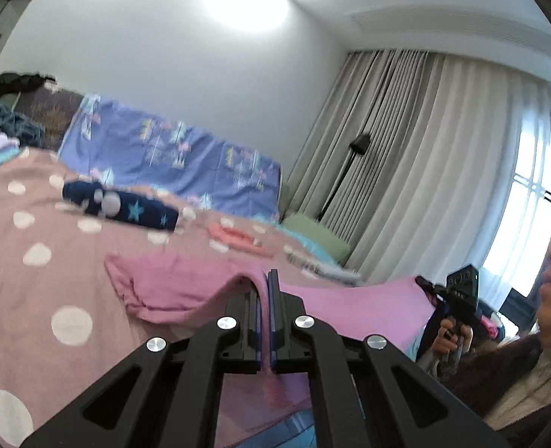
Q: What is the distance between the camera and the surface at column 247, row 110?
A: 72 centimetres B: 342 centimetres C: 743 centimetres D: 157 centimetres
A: D: 157 centimetres
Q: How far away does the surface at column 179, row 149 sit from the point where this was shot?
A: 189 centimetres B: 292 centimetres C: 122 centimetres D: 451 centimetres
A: C: 122 centimetres
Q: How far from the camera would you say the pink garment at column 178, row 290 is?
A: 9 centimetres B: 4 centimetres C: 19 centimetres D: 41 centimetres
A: D: 41 centimetres
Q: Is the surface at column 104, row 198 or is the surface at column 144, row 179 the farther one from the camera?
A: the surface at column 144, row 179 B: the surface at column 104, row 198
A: A: the surface at column 144, row 179
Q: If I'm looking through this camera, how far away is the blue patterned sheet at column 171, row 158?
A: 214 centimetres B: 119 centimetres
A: B: 119 centimetres
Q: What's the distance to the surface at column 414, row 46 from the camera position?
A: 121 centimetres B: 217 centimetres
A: A: 121 centimetres
